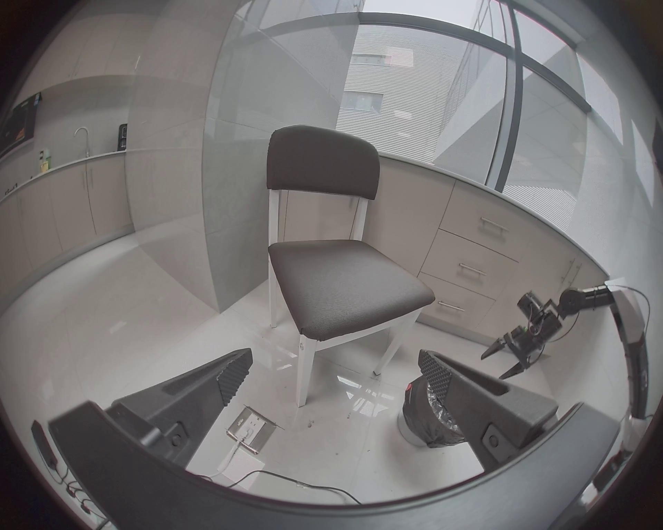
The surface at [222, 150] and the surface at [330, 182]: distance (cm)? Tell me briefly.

Just about 39.2 centimetres.

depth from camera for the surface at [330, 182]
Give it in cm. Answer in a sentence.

It's 52.6 centimetres away.

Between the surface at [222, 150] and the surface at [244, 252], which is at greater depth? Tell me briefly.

The surface at [244, 252].

